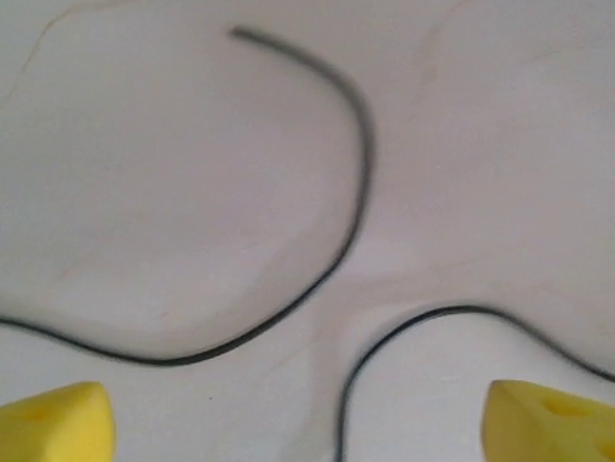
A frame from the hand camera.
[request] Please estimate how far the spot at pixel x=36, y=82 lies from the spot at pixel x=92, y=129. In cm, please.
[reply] 3.1 cm
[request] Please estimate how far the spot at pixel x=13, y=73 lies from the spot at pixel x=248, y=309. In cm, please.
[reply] 13.4 cm
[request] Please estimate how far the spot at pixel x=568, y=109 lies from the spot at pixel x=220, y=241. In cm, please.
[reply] 15.4 cm
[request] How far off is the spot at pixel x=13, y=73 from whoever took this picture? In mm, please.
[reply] 220 mm
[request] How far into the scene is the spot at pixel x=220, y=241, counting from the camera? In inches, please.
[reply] 8.7 in
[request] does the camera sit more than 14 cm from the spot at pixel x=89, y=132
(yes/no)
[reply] yes
